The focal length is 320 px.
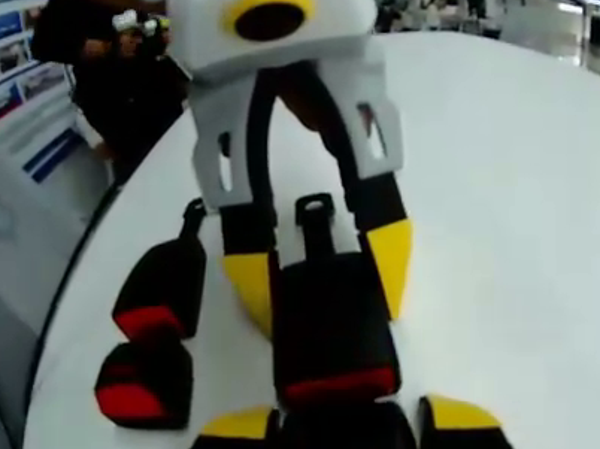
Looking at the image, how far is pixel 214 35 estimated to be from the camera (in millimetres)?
88

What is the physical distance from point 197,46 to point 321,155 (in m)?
0.228

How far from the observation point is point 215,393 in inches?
5.46

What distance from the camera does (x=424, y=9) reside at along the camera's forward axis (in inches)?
154.66

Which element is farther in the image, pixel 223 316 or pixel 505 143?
pixel 505 143

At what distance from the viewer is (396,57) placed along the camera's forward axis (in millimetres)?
686

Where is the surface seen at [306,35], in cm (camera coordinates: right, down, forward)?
(0.0, -6.5, 9.3)

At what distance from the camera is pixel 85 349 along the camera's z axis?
0.182 m

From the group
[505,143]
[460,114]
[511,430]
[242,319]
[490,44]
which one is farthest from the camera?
[490,44]

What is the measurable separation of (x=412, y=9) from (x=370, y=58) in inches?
215.86

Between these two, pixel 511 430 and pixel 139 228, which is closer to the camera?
pixel 511 430

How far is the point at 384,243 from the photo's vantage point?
0.135 metres

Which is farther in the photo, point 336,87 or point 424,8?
point 424,8

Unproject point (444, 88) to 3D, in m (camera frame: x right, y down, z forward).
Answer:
(0.219, -0.223, 0.428)

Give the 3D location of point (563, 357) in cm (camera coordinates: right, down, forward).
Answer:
(12.8, 6.1, 10.2)

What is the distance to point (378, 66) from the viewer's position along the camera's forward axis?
12.5 cm

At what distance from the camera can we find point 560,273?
0.139 metres

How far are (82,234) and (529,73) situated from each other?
0.838 metres

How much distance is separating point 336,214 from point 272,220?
0.298ft

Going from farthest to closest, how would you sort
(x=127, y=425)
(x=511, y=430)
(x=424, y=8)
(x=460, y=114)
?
(x=424, y=8), (x=460, y=114), (x=127, y=425), (x=511, y=430)

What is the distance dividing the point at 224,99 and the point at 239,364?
12.9cm

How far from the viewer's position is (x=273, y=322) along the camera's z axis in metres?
0.139

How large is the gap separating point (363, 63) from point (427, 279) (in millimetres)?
119
